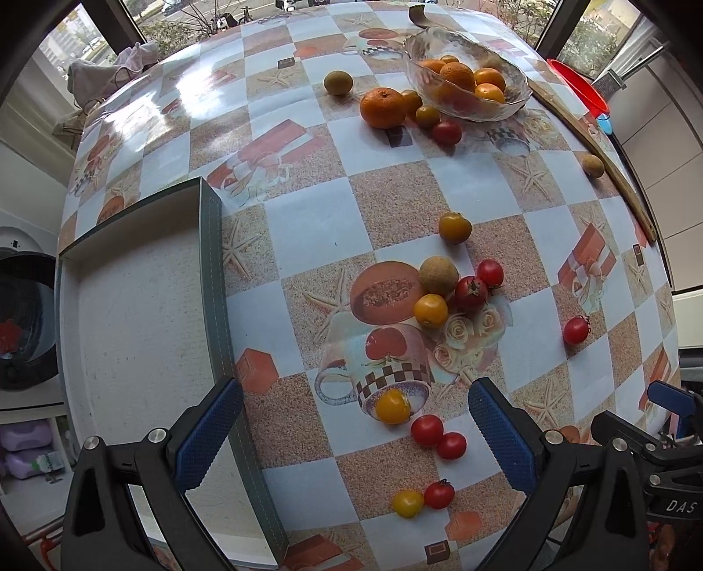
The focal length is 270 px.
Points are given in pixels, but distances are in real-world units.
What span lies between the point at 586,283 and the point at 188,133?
0.408 metres

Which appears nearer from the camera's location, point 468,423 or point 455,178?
point 468,423

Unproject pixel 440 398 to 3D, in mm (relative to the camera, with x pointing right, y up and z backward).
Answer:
(58, -66, -167)

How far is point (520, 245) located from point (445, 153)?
0.097 m

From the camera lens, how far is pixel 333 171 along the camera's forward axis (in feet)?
0.623

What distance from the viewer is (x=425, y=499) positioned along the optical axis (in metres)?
0.145

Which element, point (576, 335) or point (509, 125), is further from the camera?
point (509, 125)

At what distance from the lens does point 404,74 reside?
208 millimetres

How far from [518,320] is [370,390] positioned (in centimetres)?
11.8

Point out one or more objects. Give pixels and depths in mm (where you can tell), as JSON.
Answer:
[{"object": "tray", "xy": [132, 334], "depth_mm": 169}, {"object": "loose mandarin", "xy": [382, 108], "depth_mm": 170}, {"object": "yellow cherry tomato", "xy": [392, 406], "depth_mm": 152}, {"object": "glass bowl", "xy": [519, 84]}, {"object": "tabletop", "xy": [308, 229], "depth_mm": 183}]

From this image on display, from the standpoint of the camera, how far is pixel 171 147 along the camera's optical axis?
0.651 ft

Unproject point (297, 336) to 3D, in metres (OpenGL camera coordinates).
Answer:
(-0.037, -0.023, -0.173)

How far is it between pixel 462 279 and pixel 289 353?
0.121 m

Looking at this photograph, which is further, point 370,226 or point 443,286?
point 370,226

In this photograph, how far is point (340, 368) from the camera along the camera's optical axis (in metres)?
0.170

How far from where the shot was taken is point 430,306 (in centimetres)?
15.8

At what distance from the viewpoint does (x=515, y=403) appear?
164 mm

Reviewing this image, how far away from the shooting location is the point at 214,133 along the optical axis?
19.9 cm
